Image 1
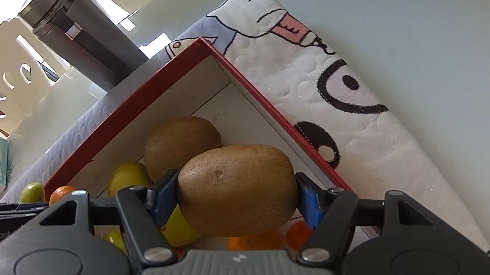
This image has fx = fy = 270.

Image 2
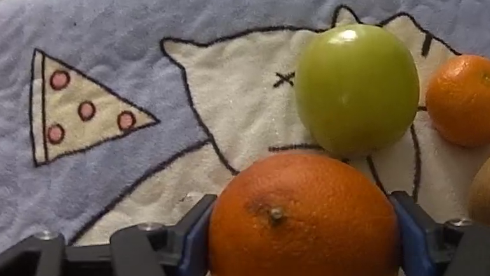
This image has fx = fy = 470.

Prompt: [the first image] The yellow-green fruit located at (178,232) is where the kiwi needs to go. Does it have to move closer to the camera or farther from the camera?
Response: Farther.

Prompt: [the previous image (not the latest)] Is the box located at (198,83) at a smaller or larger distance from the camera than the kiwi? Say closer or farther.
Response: Farther.

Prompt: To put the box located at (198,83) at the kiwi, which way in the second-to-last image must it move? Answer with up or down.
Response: Down.

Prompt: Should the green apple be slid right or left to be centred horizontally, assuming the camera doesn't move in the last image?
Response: Left.

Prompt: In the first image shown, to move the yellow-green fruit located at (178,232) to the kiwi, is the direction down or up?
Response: Up.

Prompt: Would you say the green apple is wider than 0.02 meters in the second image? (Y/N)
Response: Y.

